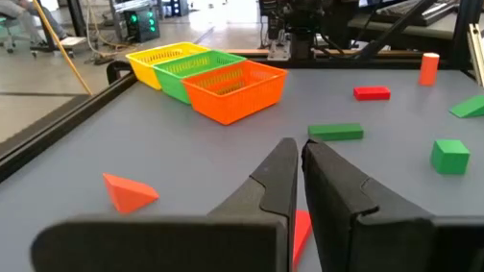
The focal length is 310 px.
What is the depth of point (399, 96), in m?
0.569
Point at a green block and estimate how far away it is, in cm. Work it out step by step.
Pixel: (450, 152)
Endpoints: (448, 173), (451, 140)
Size in pixels = √((451 - 448)² + (173 - 140)²) = 33 px
True size ≈ 3.8 cm
Depth = focal length · true size / size in pixels = 310 · 3.8 / 33 = 35.7 cm
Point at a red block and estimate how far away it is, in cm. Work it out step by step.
Pixel: (365, 93)
Endpoints: (353, 94), (390, 92)
Size in pixels = √((390 - 353)² + (94 - 92)²) = 37 px
True size ≈ 6.5 cm
Depth = focal length · true size / size in pixels = 310 · 6.5 / 37 = 54.5 cm
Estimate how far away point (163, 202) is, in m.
0.330
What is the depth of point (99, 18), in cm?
418.3
